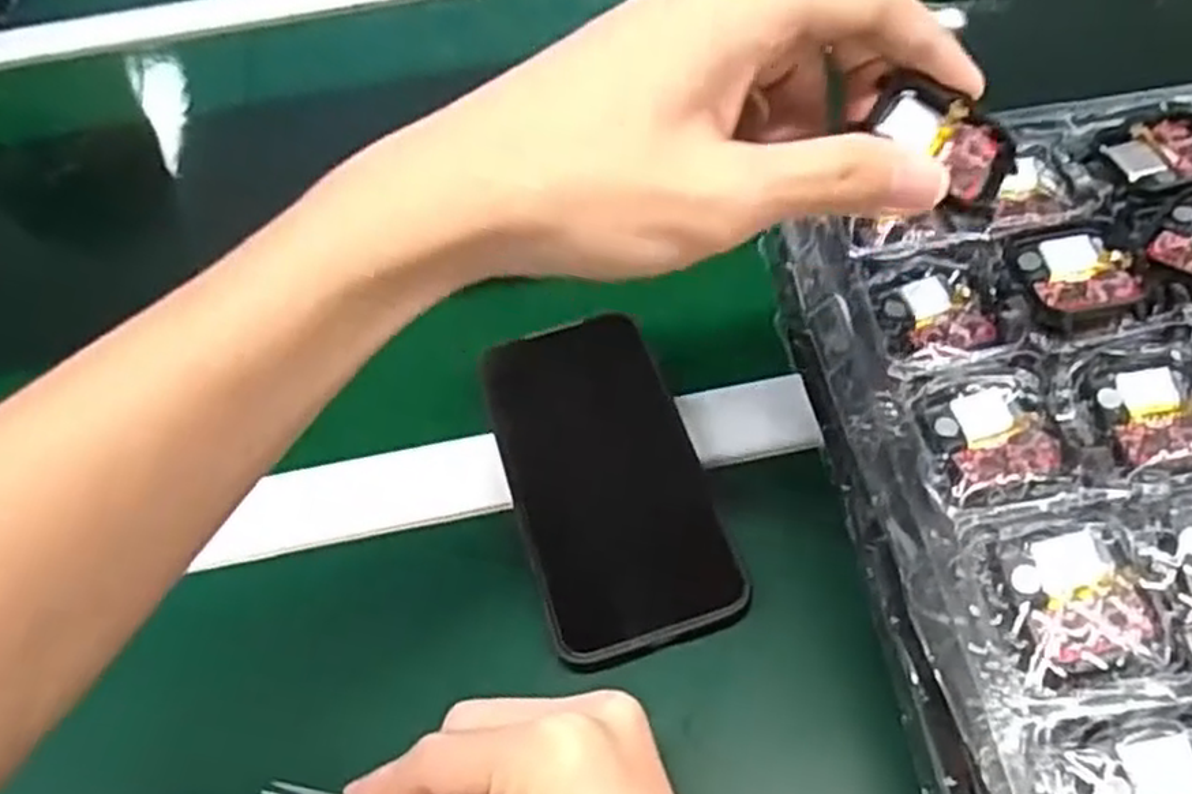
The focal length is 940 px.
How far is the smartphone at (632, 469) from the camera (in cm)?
39.8
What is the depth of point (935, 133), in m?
0.28
